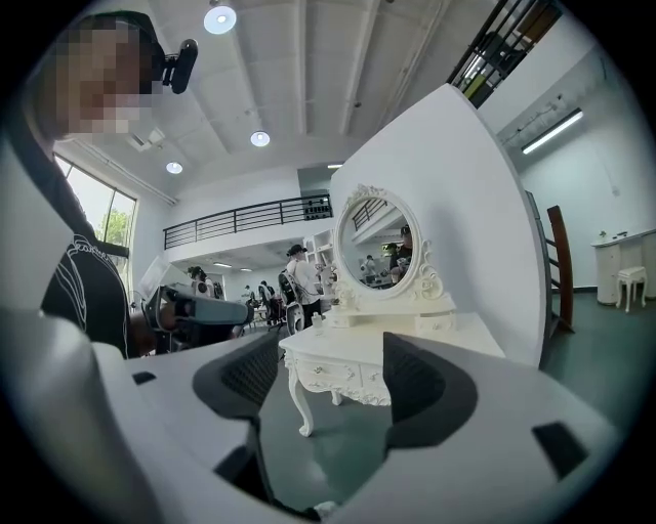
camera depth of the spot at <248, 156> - 448 centimeters
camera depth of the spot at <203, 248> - 403 centimeters
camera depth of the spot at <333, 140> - 485 centimeters
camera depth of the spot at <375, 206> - 94 centimeters
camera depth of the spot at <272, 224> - 438 centimeters
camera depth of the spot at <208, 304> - 15 centimeters
